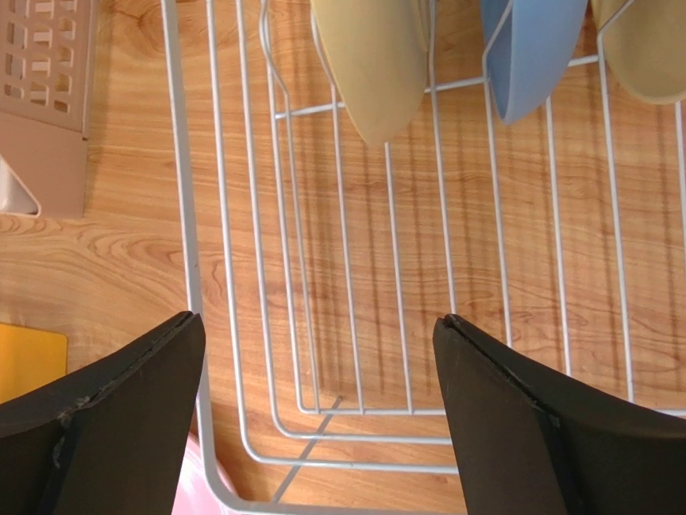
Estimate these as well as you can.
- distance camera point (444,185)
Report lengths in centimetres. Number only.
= 32
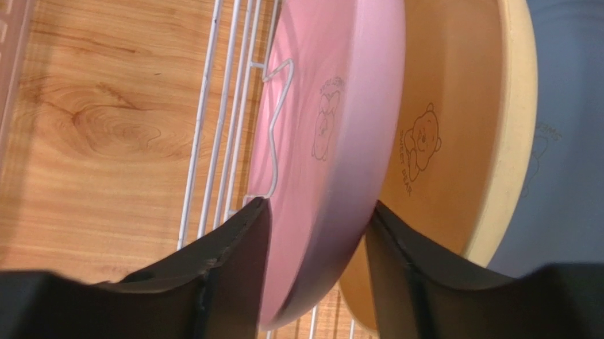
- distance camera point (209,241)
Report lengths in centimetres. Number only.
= 10
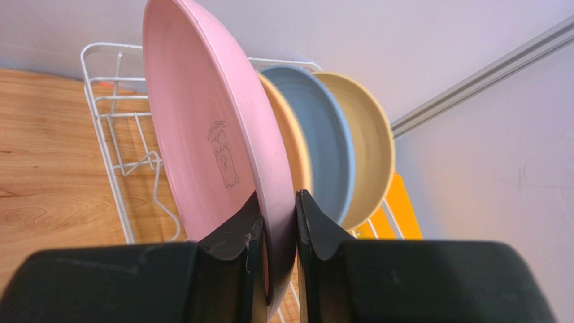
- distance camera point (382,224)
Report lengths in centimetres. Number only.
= 54
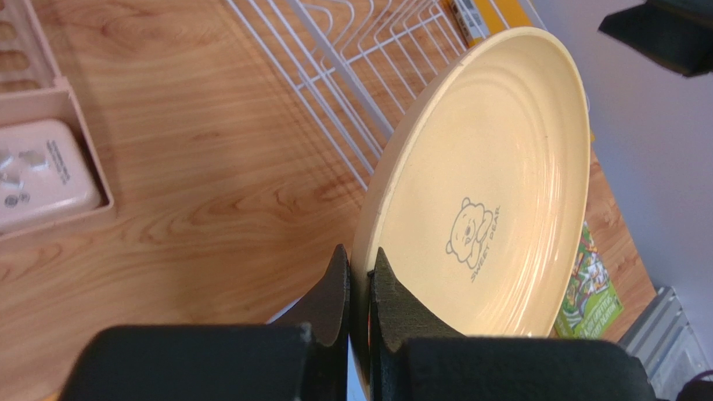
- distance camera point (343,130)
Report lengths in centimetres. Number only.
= 41
